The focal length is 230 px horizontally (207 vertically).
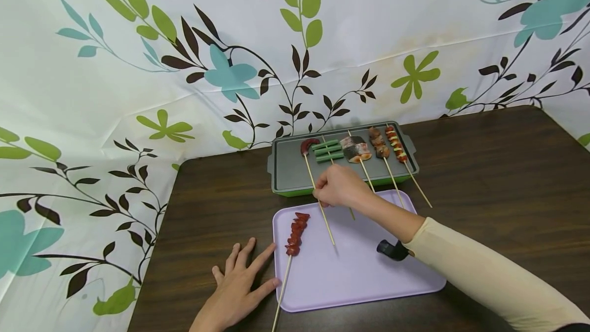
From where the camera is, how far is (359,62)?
16.71 inches

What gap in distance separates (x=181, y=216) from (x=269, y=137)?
0.314 meters

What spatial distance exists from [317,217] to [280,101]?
294mm

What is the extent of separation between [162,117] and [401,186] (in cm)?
55.8

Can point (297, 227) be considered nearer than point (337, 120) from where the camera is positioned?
Yes

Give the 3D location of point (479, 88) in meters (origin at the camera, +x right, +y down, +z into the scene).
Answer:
(0.435, -0.202, 0.513)

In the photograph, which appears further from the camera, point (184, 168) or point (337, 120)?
point (184, 168)

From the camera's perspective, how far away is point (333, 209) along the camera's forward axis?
0.512 metres

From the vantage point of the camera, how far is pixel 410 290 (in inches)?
14.77

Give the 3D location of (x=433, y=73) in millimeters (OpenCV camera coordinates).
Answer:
(296, -219, 470)

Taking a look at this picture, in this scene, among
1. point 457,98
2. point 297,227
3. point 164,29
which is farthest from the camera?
point 457,98

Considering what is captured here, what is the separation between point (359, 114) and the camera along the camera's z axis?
1.861 ft

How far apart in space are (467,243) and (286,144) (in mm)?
408

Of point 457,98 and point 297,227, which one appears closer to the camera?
point 297,227

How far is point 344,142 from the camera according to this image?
517 mm

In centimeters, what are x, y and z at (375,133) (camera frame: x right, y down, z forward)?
(18.7, -8.4, 51.5)

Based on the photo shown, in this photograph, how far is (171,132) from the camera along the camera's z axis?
55.1 cm

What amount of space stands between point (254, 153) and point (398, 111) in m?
0.419

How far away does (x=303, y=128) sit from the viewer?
600 mm

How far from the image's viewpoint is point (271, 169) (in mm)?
526

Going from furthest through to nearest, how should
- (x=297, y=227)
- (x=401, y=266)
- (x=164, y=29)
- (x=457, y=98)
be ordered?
1. (x=457, y=98)
2. (x=297, y=227)
3. (x=401, y=266)
4. (x=164, y=29)

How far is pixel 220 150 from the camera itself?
0.652 m

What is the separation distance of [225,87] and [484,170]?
58.7cm
